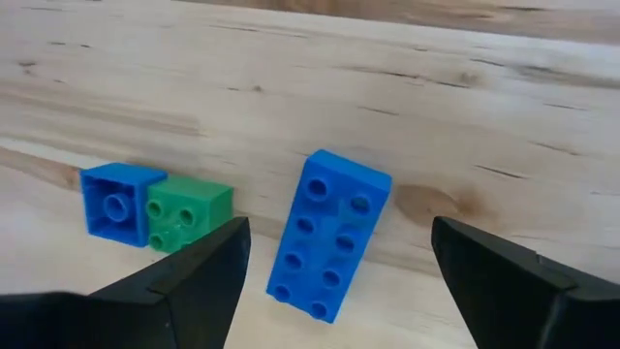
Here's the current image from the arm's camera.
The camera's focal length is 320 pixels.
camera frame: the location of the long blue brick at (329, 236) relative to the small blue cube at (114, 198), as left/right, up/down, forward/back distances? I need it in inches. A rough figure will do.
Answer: right: 4 inches, then down: 0 inches, then back: 1 inch
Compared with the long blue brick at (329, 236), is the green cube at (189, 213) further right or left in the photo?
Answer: left
